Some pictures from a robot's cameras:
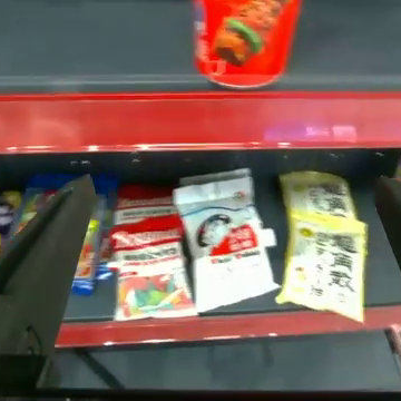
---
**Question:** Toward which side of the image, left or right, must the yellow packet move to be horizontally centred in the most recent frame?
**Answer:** left

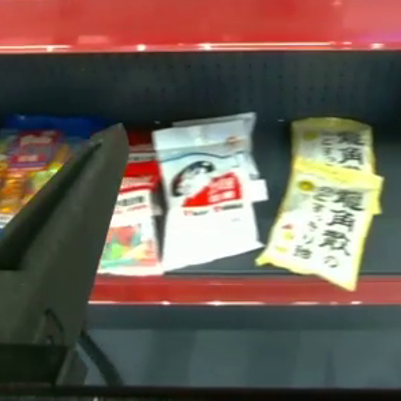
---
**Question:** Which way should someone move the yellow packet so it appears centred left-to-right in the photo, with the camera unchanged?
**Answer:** left

